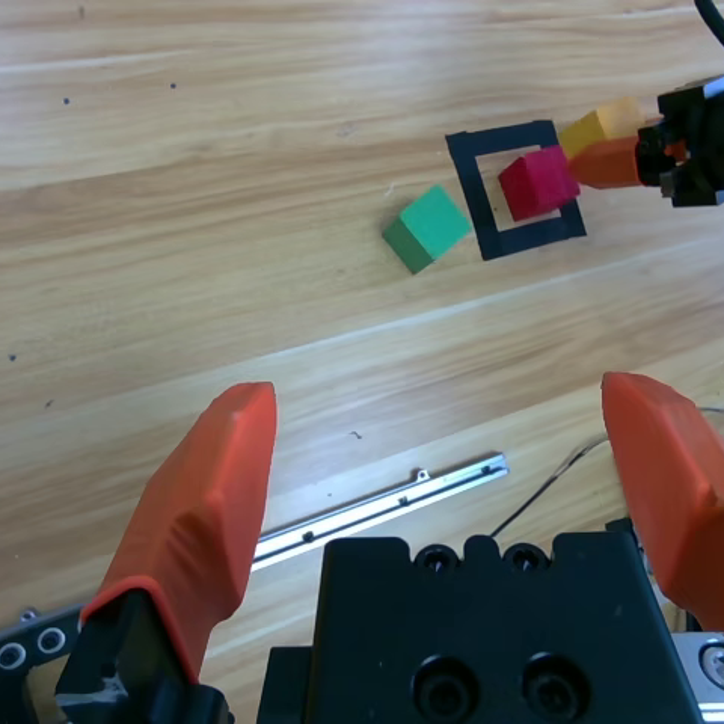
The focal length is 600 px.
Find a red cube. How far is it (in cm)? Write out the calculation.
Pixel: (540, 183)
Endpoints: (528, 151), (549, 213)
Size in the image = √((549 − 528)² + (213 − 151)²) = 65 px
Physical size ≈ 4.8 cm
Depth = focal length × physical size ÷ size in the image = 600 × 4.8 ÷ 65 = 44.3 cm
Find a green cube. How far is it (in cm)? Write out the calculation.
Pixel: (429, 228)
Endpoints: (395, 252), (457, 206)
Size in the image = √((457 − 395)² + (252 − 206)²) = 77 px
Physical size ≈ 5.5 cm
Depth = focal length × physical size ÷ size in the image = 600 × 5.5 ÷ 77 = 42.9 cm
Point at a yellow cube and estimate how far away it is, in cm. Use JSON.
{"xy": [601, 122], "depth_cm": 37.8}
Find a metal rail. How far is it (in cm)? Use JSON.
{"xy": [377, 506], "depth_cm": 40.5}
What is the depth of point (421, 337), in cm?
43.8
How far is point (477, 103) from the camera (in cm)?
47.5
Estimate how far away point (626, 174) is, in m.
0.375
